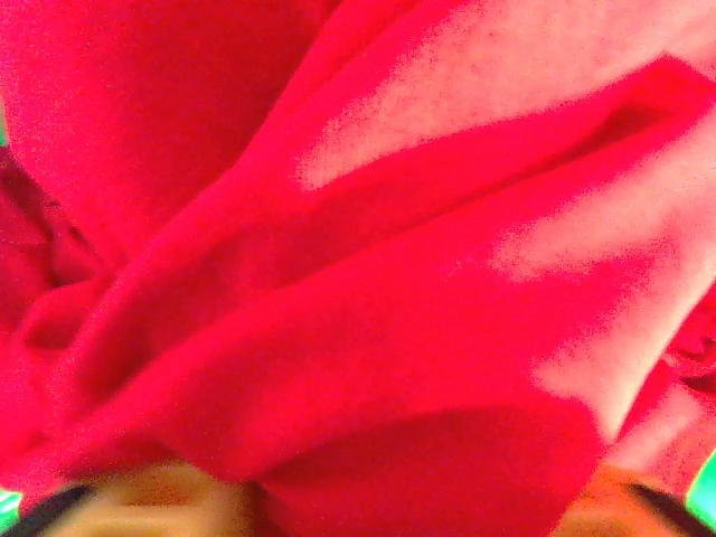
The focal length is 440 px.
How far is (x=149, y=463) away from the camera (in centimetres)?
7.0

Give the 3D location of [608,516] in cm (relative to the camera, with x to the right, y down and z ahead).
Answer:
(3.3, 3.2, 5.7)

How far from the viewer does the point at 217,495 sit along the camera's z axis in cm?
6.3

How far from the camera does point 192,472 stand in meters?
0.069

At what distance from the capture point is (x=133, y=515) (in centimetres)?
5.8

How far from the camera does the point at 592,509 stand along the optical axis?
0.058 metres

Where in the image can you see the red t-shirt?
(358, 269)

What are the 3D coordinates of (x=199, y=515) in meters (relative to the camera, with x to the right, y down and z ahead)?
(-0.021, 0.032, 0.057)

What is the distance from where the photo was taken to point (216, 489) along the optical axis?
64 millimetres

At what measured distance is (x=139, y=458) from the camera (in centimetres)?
6.7

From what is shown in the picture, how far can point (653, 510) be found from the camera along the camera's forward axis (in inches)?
2.26
